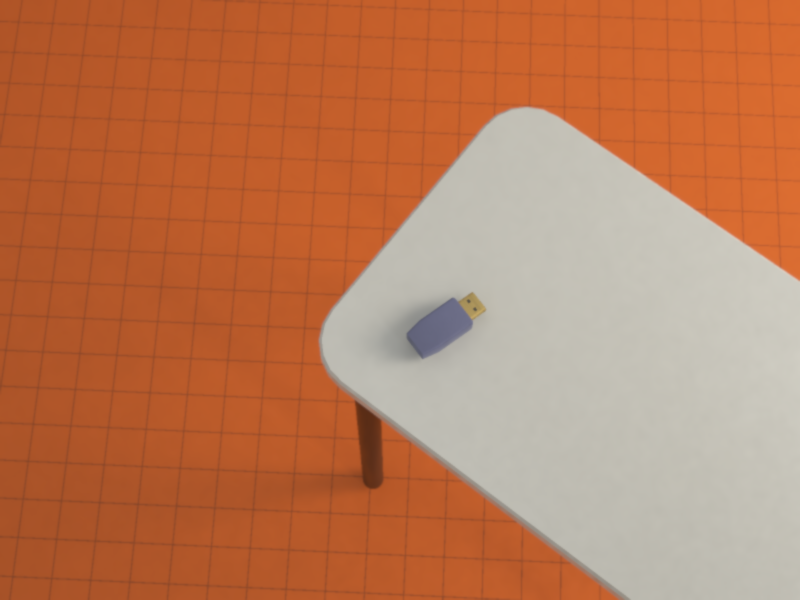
Tell me how far into the scene pixel (563, 193) sits, measured from the camera. Give it in centimetres.

49.7 cm

What distance is the plug at (444, 325) from the camera at (centimetres)?

47.3 cm

Tell me the distance from the viewpoint to pixel (414, 144). Give it in centimetres.

73.3 cm

Kindly provide the distance between pixel (563, 193) and the plug at (444, 325). Give it in centimetres.

6.8 cm

